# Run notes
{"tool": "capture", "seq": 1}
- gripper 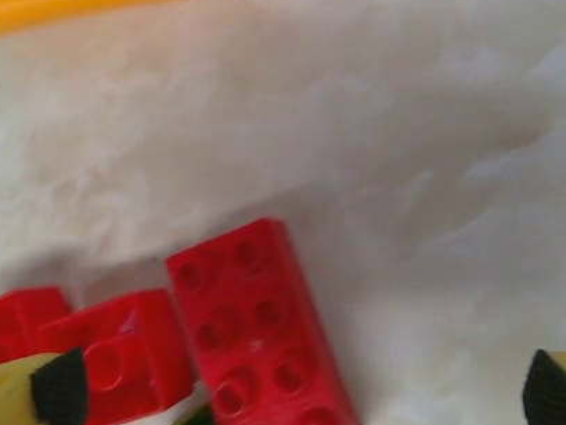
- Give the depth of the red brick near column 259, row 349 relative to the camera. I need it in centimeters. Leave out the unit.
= 14.2
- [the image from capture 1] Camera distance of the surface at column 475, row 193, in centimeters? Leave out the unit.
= 15.0
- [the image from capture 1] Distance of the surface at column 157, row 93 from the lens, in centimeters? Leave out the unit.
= 17.6
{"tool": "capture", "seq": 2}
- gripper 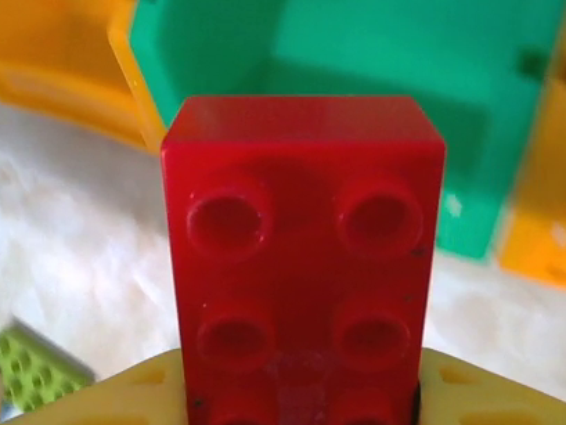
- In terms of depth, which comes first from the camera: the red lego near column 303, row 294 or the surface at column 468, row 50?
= red lego near column 303, row 294
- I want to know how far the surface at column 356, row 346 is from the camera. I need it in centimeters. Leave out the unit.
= 7.0
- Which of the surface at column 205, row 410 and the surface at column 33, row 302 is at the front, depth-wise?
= surface at column 205, row 410
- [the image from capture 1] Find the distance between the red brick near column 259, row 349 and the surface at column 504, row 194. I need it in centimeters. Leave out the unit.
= 7.8
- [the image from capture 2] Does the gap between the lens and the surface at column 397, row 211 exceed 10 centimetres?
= No.
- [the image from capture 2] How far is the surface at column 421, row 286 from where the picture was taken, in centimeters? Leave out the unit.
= 6.7
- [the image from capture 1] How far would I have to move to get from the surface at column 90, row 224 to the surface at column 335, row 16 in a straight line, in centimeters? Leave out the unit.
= 10.3
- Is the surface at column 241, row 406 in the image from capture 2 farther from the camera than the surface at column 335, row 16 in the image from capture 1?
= No.
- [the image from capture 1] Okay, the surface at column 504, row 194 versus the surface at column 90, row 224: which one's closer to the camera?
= surface at column 504, row 194
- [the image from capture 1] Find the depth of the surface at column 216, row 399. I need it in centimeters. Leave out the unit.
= 14.1
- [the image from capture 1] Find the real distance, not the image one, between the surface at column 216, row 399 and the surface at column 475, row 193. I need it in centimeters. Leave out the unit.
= 8.8
